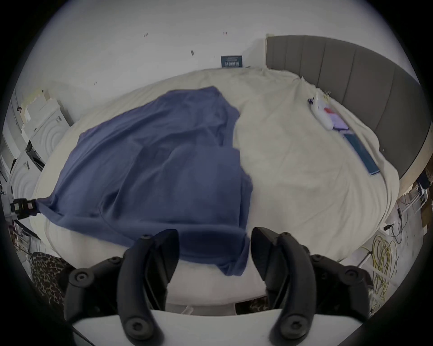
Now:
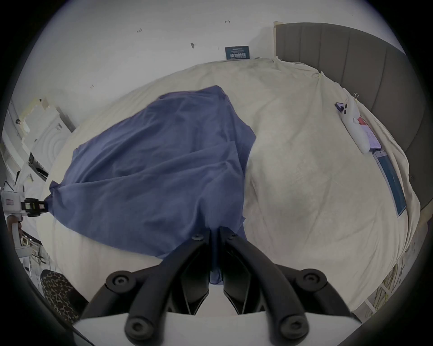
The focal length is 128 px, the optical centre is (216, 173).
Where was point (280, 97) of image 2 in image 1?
[261, 94]
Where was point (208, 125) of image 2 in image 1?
[207, 110]
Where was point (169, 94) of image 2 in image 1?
[176, 90]
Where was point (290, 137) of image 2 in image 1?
[264, 117]
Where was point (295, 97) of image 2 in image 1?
[273, 95]
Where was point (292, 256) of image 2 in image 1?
[268, 178]
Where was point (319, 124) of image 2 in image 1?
[288, 110]
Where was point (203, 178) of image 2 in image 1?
[204, 136]
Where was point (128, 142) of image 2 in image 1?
[144, 120]
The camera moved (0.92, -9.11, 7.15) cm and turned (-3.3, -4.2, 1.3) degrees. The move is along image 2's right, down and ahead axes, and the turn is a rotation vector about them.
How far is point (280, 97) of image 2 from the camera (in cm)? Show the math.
Same point in image 1: (261, 94)
Lens distortion: too large to triangulate
Depth by eye ≈ 24.0 cm
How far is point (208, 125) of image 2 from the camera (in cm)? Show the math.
Same point in image 1: (207, 110)
Lens distortion: too large to triangulate
Depth by eye ≈ 21.6 cm
